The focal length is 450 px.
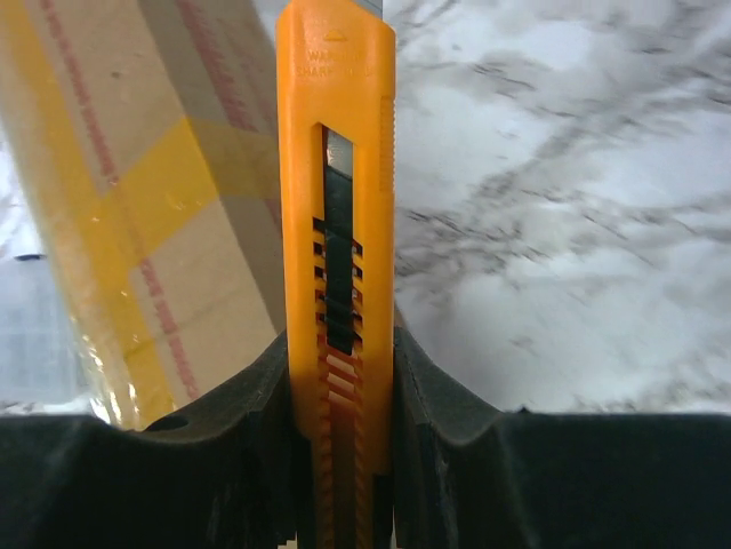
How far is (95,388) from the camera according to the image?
0.24 m

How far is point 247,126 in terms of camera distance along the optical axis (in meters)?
0.23

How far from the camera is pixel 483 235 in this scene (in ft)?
0.95

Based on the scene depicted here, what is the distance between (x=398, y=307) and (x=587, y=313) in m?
0.12

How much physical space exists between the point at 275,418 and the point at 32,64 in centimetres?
27.8

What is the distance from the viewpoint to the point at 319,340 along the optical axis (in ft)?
0.31

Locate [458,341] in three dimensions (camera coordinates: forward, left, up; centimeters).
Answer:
(30.0, -6.0, -4.3)

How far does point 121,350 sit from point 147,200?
0.08 metres

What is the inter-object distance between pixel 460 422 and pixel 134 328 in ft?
0.65

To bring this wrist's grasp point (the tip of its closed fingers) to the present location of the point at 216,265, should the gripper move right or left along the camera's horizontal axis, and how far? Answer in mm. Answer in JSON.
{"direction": "left", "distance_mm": 62}

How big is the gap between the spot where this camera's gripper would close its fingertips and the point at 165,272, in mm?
112

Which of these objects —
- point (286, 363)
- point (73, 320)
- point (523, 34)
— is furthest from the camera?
point (523, 34)

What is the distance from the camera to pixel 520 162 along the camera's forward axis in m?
0.28

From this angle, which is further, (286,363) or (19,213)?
(19,213)

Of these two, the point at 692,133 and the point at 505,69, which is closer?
the point at 692,133

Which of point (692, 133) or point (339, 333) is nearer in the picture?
point (339, 333)

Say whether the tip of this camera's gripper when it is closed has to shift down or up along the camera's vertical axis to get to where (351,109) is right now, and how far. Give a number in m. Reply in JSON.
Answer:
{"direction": "up", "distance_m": 0.050}

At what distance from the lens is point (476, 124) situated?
29.0 centimetres

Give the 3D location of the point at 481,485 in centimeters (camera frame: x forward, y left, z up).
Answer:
(3.6, -0.9, -1.7)

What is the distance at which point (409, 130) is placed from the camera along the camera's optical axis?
12.15 inches

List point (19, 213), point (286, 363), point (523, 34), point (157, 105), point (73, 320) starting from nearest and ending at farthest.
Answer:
point (286, 363)
point (157, 105)
point (73, 320)
point (523, 34)
point (19, 213)

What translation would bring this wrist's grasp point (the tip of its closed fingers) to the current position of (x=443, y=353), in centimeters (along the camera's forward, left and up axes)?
(15.5, -5.6, -3.2)

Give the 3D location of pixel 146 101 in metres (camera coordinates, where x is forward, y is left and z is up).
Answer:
(0.213, 0.107, 0.085)

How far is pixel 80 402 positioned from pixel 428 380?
46.8 cm

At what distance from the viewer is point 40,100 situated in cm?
24.6

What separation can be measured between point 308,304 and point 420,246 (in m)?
0.22

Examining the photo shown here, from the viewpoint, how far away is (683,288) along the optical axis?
0.25 meters
